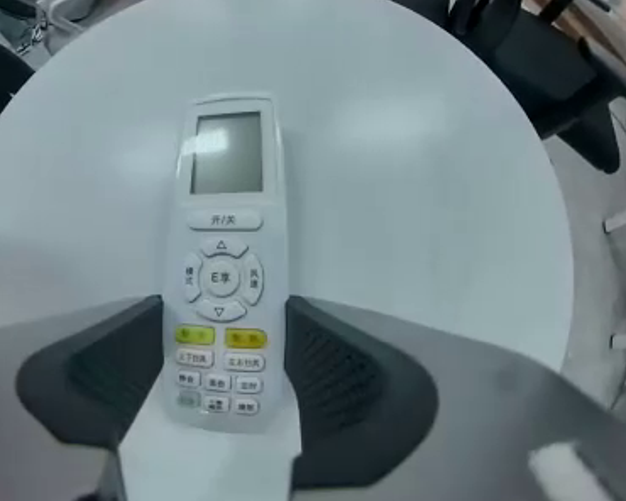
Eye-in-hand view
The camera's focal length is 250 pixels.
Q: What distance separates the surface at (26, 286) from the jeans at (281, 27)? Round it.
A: I don't see the jeans anywhere in the frame.
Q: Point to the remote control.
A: (227, 254)
